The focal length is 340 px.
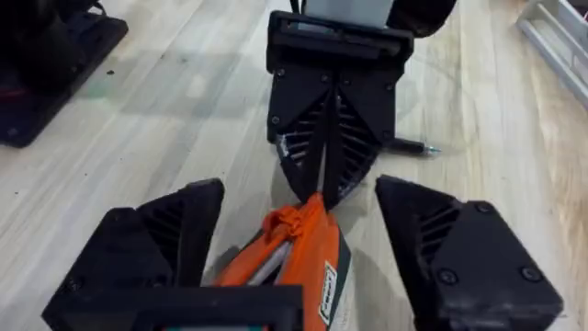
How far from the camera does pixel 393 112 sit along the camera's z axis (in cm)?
22.9

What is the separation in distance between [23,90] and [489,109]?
51.3cm

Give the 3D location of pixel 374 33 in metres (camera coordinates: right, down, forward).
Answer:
(0.050, -0.084, 0.222)

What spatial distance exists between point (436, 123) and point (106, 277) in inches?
14.02

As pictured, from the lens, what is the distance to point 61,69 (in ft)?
1.16

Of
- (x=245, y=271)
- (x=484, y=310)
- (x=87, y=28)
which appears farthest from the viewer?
(x=87, y=28)

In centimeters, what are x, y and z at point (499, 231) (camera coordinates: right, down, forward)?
(7.6, 2.7, 12.7)

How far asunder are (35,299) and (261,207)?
186mm

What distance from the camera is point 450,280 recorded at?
109mm

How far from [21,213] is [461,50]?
20.78 inches

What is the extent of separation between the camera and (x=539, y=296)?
3.99 inches

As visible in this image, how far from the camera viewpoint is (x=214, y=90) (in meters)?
0.39

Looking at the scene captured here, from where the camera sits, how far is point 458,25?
0.49m

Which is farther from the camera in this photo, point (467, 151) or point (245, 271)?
point (467, 151)

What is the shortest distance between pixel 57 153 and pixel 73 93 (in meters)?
0.08

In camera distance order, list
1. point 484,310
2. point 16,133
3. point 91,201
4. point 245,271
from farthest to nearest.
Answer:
point 16,133, point 91,201, point 245,271, point 484,310

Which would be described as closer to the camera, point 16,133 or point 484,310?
point 484,310

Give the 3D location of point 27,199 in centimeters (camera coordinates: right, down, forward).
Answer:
(-24.1, 3.5, 29.8)

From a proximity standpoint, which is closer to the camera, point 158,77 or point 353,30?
point 353,30

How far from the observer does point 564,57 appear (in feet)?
1.46

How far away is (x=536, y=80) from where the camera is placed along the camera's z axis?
17.01 inches

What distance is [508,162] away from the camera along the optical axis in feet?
1.17

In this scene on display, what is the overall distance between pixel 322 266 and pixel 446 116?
0.26 metres
